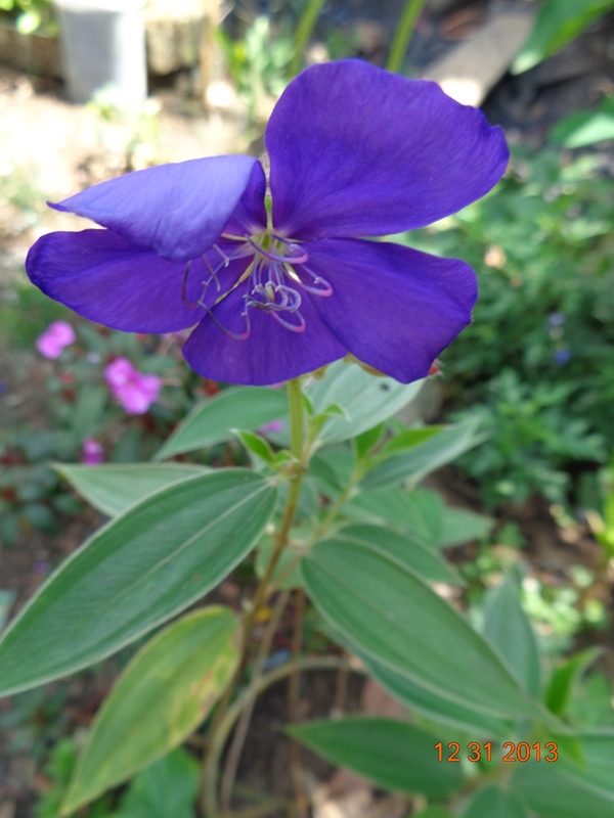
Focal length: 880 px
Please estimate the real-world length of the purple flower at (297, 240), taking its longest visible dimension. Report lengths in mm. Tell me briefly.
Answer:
close to 80 mm
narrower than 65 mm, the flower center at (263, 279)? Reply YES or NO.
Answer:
YES
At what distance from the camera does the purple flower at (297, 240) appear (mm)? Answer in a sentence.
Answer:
I'd estimate 160 mm.
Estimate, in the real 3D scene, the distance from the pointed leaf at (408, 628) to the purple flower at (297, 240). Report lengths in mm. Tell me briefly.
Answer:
Somewhere around 95 mm.
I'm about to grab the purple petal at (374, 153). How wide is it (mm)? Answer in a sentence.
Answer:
It's about 37 mm across.
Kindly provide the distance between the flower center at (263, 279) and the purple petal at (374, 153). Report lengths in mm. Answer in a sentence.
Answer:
My estimate is 36 mm.
